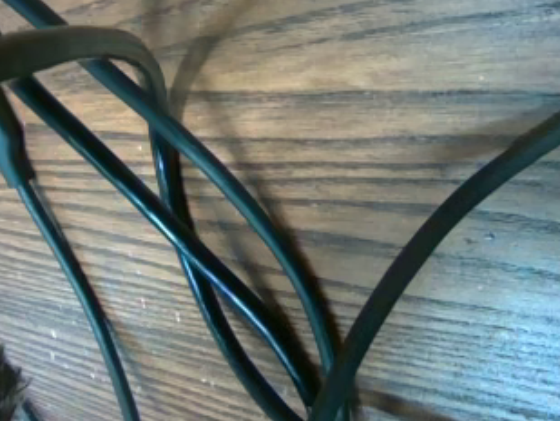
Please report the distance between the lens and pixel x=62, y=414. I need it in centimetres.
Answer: Approximately 22.3 centimetres.
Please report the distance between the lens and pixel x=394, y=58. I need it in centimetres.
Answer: Approximately 10.1 centimetres.
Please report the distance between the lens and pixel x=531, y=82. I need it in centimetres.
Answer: Approximately 9.0 centimetres.
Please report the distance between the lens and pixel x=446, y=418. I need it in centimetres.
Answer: Approximately 12.5 centimetres.
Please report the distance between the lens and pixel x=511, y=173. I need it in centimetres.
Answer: Approximately 9.6 centimetres.
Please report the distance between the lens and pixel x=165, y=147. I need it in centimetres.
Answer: Approximately 13.6 centimetres.
